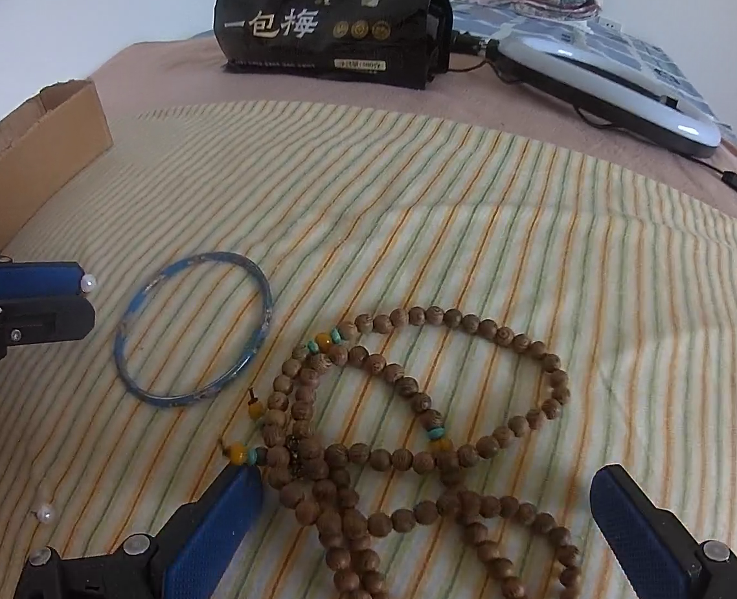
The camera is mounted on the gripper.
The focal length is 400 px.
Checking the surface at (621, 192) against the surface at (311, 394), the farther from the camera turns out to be the surface at (621, 192).
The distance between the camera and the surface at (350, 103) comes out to 28 cm.
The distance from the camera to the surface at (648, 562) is 6 cm.
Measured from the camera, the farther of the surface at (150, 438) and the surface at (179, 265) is the surface at (179, 265).
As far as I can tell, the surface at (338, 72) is 31 cm from the camera.
